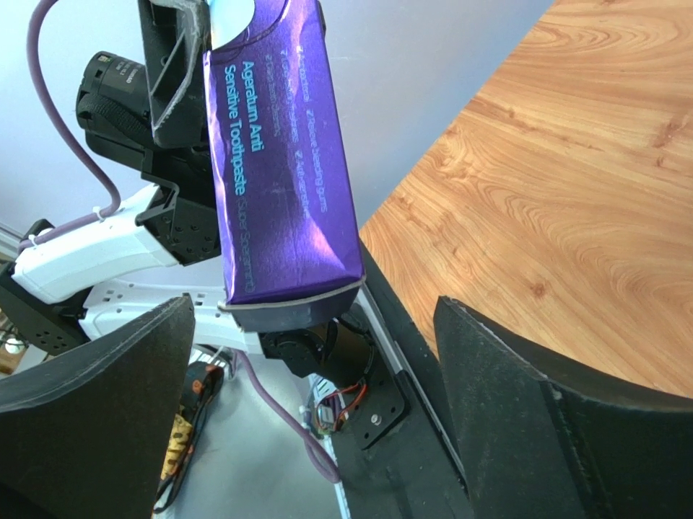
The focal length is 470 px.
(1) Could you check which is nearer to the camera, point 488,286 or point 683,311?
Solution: Point 683,311
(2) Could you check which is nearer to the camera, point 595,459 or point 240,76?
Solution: Point 595,459
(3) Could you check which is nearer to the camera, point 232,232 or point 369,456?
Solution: Point 232,232
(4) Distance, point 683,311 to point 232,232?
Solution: About 0.33 meters
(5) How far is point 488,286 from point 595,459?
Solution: About 0.42 meters
